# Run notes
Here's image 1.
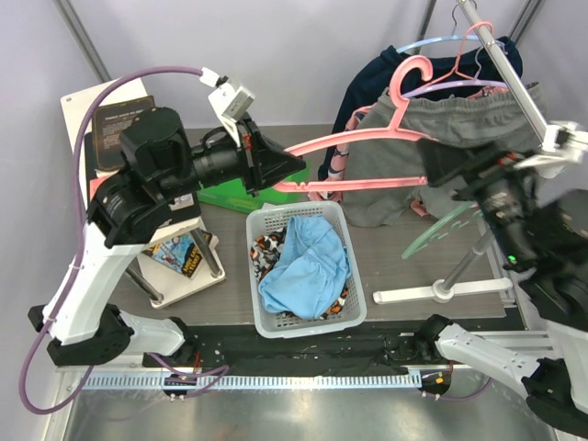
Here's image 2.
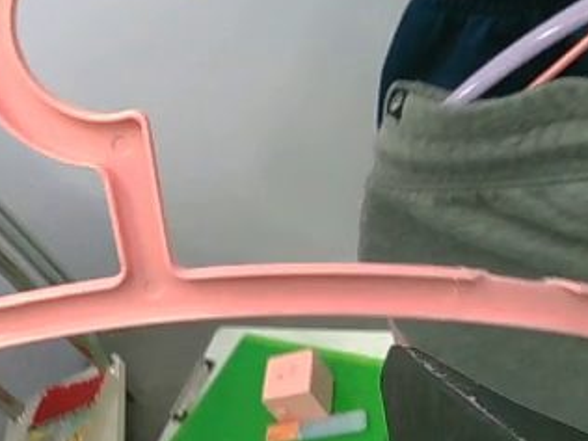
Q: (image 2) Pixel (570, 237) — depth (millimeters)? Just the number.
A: 355
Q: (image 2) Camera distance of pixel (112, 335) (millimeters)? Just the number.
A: 1144
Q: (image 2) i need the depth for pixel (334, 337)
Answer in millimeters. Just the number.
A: 907
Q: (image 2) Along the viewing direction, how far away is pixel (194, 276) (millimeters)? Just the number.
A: 222
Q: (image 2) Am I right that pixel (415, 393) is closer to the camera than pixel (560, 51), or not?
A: yes
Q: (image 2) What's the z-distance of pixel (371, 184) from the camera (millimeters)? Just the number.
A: 377
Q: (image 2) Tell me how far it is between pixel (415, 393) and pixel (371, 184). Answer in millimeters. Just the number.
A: 249
